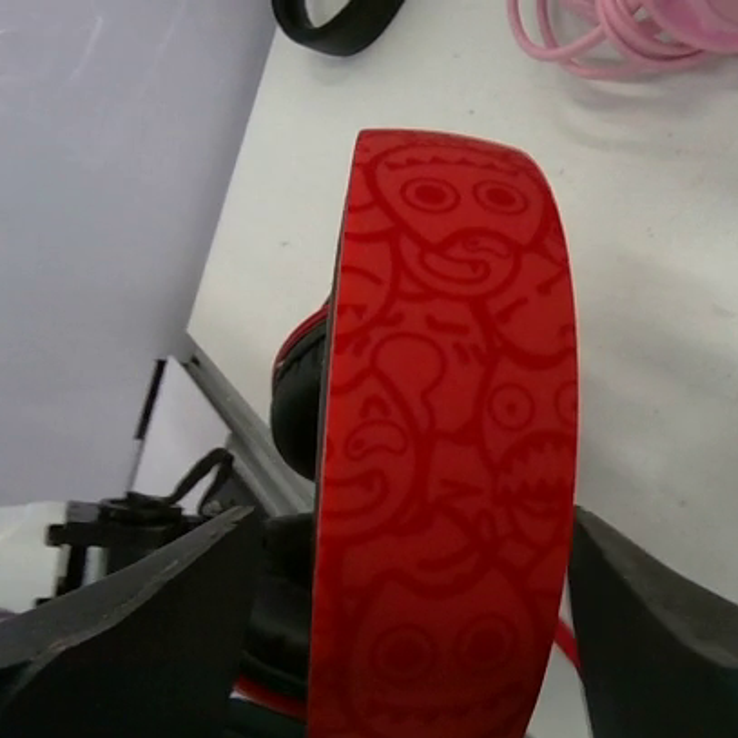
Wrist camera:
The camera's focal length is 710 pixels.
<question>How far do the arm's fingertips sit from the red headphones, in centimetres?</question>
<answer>That's about 5.0 cm.</answer>
